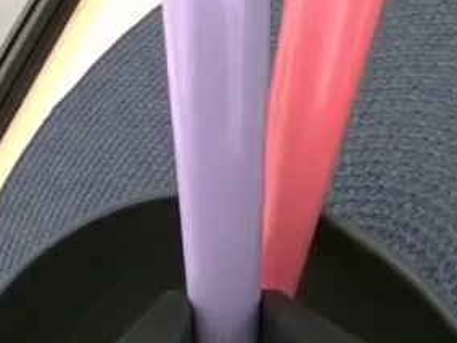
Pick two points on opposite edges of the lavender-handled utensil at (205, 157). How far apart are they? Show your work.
True size ≈ 1.5 cm
Edge pixels: (174, 157), (264, 157)
Size in pixels = 264 - 174 = 90 px
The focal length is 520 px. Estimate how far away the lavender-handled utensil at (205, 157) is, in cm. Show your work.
Depth = focal length * true size / size in pixels = 520 * 1.5 / 90 = 8.7 cm
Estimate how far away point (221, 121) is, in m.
0.08
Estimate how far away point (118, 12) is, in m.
0.30
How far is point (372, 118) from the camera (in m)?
0.20
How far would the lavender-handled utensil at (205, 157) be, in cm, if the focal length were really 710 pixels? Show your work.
Depth = focal length * true size / size in pixels = 710 * 1.5 / 90 = 11.8 cm
